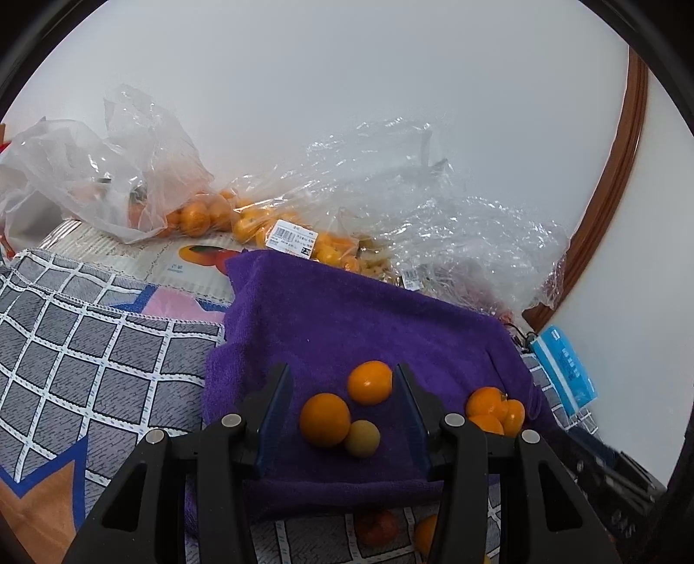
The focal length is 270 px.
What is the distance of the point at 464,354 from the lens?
0.296m

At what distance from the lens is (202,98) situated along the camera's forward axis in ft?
0.828

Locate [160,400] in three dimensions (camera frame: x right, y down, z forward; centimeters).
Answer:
(-11.0, 6.0, 12.6)

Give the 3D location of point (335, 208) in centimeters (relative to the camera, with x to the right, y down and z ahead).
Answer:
(-0.8, -11.3, 31.0)

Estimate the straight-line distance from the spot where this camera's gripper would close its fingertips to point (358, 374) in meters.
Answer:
0.057

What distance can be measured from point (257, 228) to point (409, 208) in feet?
0.650

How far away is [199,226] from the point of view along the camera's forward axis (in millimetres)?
268

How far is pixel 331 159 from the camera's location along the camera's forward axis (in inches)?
11.04

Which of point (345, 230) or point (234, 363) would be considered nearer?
point (234, 363)

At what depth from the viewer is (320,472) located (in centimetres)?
13.5

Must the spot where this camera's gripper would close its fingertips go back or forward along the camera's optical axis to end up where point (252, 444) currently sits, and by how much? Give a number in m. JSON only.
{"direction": "back", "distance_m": 0.061}

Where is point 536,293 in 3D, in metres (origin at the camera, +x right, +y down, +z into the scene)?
(0.394, -0.017, 0.436)

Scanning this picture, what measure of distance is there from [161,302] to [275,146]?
25.9cm

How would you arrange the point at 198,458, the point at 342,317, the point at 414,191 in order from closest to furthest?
the point at 198,458 < the point at 342,317 < the point at 414,191

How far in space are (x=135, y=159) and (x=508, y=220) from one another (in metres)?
0.394

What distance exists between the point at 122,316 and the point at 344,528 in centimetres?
21.2

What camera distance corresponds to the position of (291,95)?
278mm

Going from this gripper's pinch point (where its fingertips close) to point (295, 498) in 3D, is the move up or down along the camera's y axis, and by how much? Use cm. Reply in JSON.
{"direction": "down", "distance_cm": 5.3}

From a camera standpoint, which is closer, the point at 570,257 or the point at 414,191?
the point at 414,191

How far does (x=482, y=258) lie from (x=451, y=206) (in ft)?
0.262

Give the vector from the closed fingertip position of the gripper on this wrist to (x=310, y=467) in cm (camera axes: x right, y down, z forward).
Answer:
(-1.9, 6.3, 0.5)

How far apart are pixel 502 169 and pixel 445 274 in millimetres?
260

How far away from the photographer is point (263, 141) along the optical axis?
0.310 metres

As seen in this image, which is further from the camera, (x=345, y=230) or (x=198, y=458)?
(x=345, y=230)

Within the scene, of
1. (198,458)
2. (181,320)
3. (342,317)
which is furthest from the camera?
(342,317)

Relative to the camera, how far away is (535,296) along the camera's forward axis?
0.446 m

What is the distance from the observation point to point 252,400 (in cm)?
8.7
